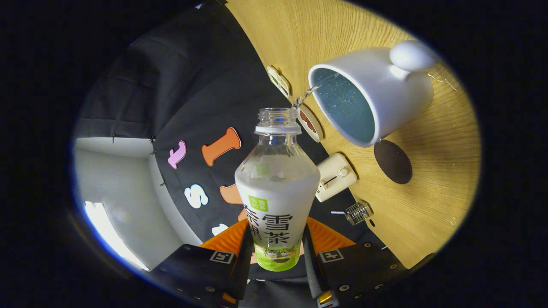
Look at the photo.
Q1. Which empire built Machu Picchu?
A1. The Inca Empire

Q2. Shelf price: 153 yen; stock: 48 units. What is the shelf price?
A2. The shelf price is 153 yen.

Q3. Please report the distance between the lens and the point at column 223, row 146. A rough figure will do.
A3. Roughly 751 millimetres.

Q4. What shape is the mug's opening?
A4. The mug's opening is round.

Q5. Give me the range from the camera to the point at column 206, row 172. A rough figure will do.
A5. Roughly 788 millimetres.

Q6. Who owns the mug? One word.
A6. Unknown

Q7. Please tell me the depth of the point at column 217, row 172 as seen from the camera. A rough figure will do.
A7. Roughly 765 millimetres.

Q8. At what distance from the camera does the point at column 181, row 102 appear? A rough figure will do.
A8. Roughly 849 millimetres.

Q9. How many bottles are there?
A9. There is one bottle.

